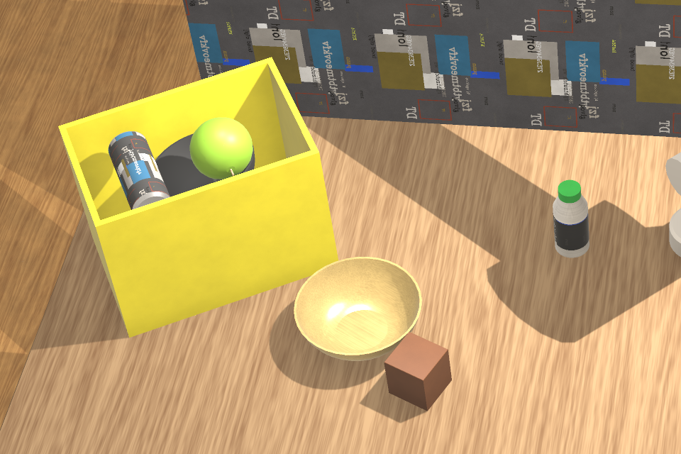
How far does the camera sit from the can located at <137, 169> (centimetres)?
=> 262 cm
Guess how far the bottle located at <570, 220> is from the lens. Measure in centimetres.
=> 265 cm
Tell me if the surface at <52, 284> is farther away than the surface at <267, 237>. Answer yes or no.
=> yes
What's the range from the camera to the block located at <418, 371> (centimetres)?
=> 252 cm
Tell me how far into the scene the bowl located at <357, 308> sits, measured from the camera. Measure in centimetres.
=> 268 cm
